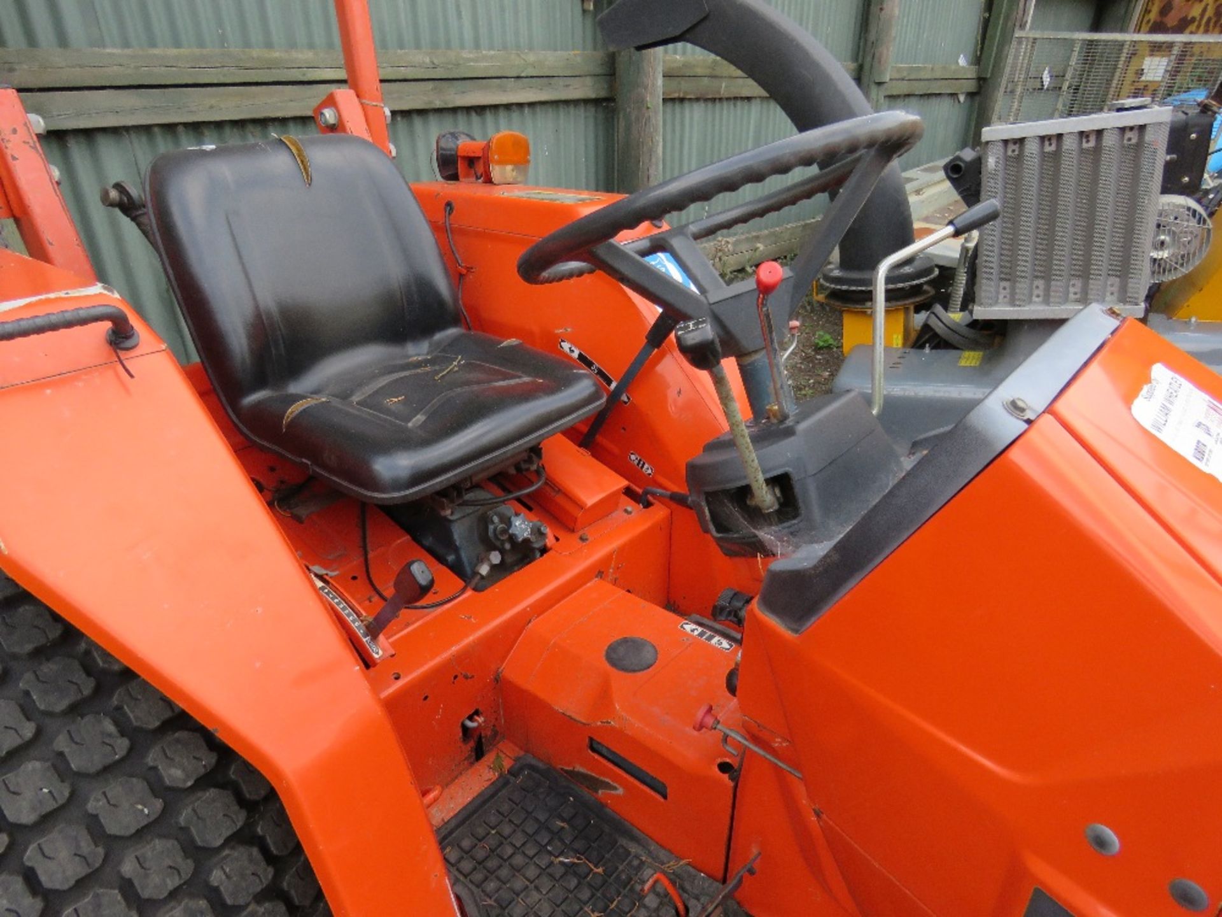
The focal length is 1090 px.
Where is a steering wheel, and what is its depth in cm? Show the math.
Pixel: (709, 181)
Endpoints: (526, 280), (921, 130)
Span in the image = √((921 - 526)² + (280 - 130)²) = 423 px
Physical span ≈ 37.5 cm
Distance from the camera = focal length · physical span / span in the image = 1090 · 37.5 / 423 = 96.6 cm
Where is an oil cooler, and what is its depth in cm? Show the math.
Pixel: (1070, 213)
Endpoints: (1012, 318), (1131, 110)
Span in the image = √((1131 - 1012)² + (318 - 110)²) = 240 px
Physical span ≈ 39.9 cm
Distance from the camera = focal length · physical span / span in the image = 1090 · 39.9 / 240 = 181.2 cm
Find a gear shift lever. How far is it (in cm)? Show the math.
Pixel: (709, 360)
Endpoints: (692, 321), (772, 511)
Span in the image = √((772 - 692)² + (511 - 321)²) = 206 px
Physical span ≈ 17.8 cm
Distance from the camera = focal length · physical span / span in the image = 1090 · 17.8 / 206 = 94.2 cm
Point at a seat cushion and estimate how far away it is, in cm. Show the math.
Pixel: (344, 319)
Endpoints: (160, 158), (505, 458)
Span in the image = √((505 - 160)² + (458 - 158)²) = 457 px
Physical span ≈ 61.4 cm
Distance from the camera = focal length · physical span / span in the image = 1090 · 61.4 / 457 = 146.4 cm
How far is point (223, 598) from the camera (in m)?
0.905
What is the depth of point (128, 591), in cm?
87.3
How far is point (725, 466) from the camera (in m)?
1.016
